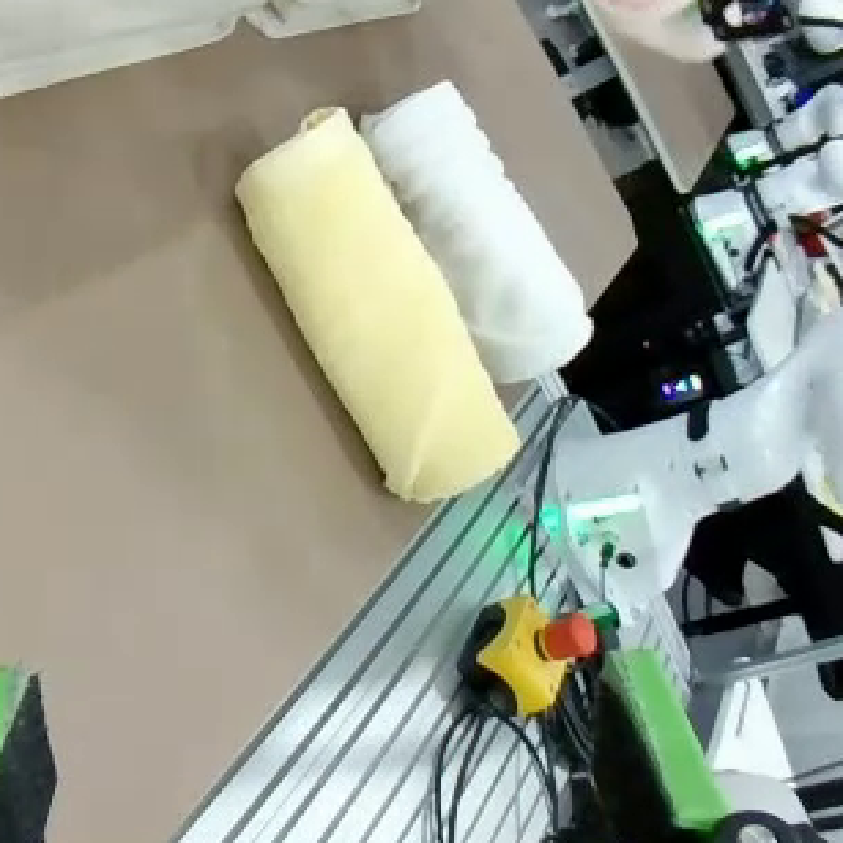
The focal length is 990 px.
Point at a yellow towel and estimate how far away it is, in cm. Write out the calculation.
Pixel: (373, 305)
Opposite edges: (283, 147), (473, 486)
Size in the image = sqrt((473 - 283)**2 + (486 - 147)**2) = 389 px
Actual size ~ 20.7 cm
Distance = focal length * actual size / size in the image = 990 * 20.7 / 389 = 52.7 cm
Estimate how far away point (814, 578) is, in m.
2.265
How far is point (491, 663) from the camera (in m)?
0.806
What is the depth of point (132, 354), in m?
0.452
